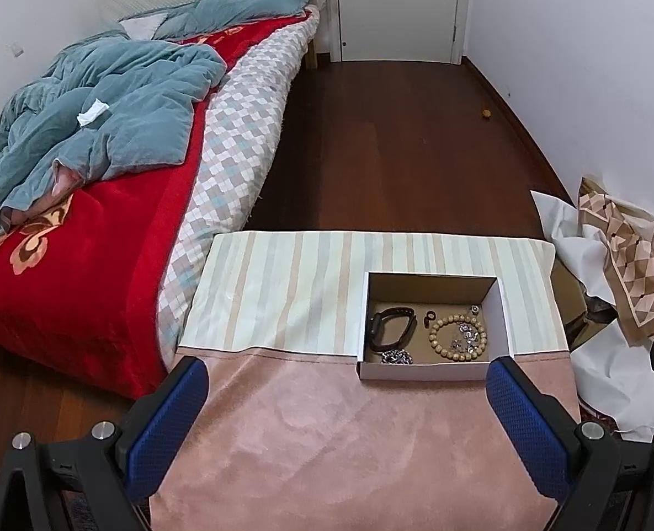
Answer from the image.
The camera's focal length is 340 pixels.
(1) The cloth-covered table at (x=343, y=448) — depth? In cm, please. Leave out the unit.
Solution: 36.6
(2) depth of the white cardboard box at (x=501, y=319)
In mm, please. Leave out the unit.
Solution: 379
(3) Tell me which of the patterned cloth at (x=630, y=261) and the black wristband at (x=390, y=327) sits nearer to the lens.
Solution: black wristband
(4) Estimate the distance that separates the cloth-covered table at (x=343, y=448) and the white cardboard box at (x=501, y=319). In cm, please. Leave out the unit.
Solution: 25.1
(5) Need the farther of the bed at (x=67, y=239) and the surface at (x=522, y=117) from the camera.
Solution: surface at (x=522, y=117)
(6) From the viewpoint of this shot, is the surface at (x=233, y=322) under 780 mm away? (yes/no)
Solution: yes
